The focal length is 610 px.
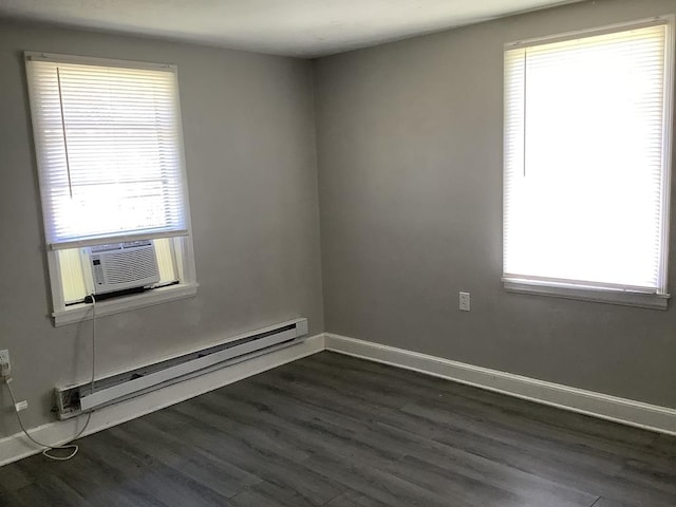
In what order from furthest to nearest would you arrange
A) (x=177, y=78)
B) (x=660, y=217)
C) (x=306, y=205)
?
(x=306, y=205) → (x=177, y=78) → (x=660, y=217)

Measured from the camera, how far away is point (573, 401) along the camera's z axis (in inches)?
138

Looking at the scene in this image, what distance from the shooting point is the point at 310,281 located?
4.73 m

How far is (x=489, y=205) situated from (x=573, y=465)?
1.55 meters

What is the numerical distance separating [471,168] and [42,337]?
266cm

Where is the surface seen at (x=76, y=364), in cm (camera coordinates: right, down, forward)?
(-148, 63, 344)

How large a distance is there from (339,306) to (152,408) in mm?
1596

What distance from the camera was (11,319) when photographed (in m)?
3.19

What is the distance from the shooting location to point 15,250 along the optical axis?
3.18 meters

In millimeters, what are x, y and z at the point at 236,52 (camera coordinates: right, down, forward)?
(-685, -1352, 4098)

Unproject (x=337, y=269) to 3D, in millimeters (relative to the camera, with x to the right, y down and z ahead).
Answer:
(-4, 126, 4684)

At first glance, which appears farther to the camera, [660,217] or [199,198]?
[199,198]

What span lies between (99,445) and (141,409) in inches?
15.7

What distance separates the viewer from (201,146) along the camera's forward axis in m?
3.95

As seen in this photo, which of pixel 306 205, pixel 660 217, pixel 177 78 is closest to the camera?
pixel 660 217

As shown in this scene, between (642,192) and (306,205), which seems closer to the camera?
(642,192)

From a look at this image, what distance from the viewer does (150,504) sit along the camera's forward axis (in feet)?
9.00

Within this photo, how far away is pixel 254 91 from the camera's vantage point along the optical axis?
4.23 m

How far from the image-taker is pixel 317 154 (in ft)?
15.3

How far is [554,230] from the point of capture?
136 inches

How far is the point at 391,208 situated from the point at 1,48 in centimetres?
249

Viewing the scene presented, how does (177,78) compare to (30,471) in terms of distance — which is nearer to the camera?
(30,471)

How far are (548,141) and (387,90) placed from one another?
1217 mm
